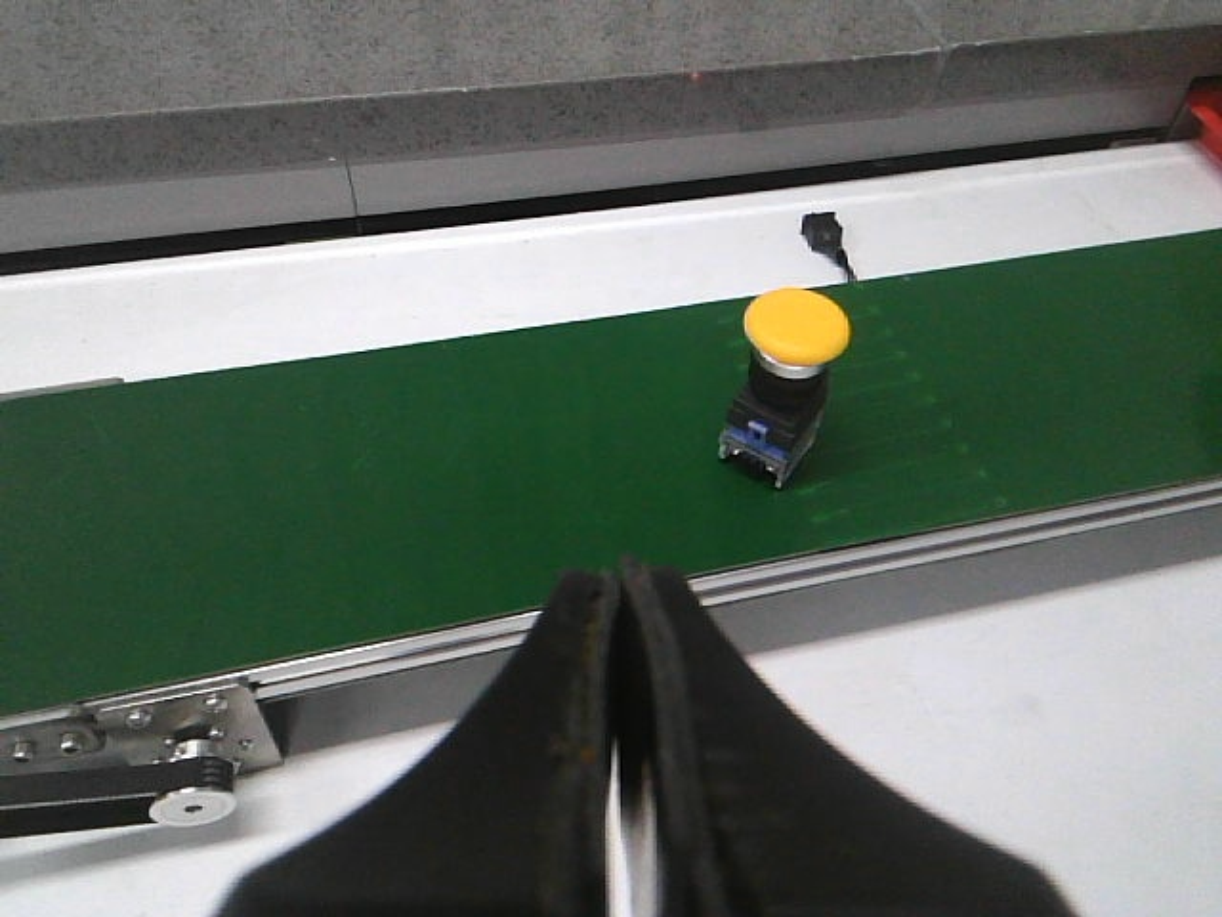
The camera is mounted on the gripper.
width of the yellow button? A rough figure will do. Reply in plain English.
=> The yellow button is approximately 4 centimeters in width.
